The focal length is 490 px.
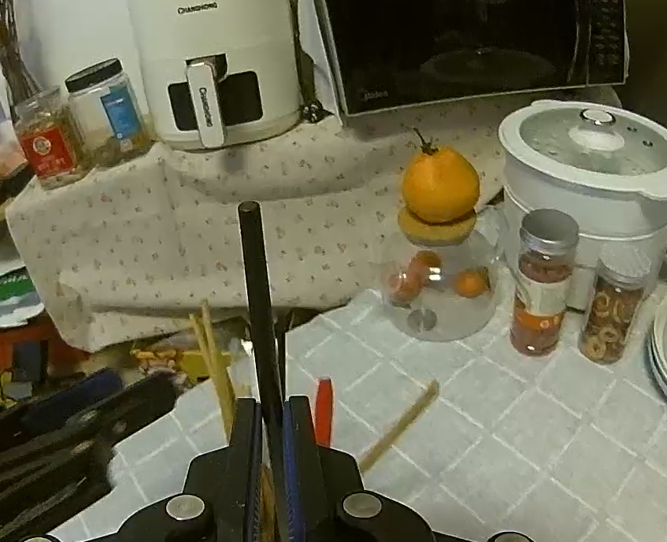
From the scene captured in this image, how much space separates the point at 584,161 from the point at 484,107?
0.25 meters

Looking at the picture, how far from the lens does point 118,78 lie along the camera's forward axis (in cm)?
63.4

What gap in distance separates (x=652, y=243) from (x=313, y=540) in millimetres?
502

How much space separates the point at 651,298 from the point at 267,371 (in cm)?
57.0

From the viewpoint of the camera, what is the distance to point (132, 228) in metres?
0.71

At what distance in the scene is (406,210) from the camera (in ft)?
1.67

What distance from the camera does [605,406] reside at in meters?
0.42

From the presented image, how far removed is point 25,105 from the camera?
23.99 inches

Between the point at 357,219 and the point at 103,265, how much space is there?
42.1cm

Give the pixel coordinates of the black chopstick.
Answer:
[261, 302]

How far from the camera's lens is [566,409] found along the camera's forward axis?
0.42 meters

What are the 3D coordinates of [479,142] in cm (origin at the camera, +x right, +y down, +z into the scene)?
(22.3, -19.4, 69.5)

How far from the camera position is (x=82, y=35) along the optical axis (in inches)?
29.95

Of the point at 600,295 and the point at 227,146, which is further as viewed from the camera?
the point at 227,146

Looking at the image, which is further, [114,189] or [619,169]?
[114,189]

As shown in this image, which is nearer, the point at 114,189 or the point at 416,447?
the point at 416,447

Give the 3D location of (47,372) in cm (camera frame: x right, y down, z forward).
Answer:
(-57.0, 20.3, 83.9)

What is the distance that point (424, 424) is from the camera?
442mm
